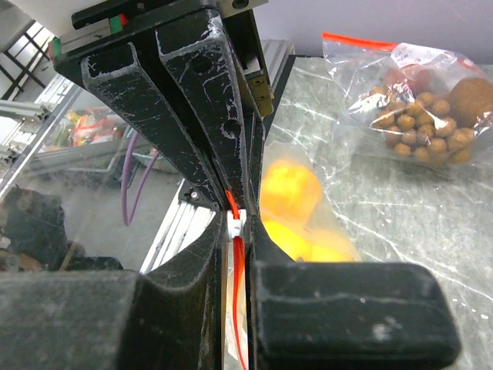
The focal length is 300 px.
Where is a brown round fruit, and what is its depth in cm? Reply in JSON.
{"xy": [447, 125], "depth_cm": 36.8}
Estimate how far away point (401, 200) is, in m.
0.419
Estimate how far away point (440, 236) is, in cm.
38.5
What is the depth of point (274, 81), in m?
0.585
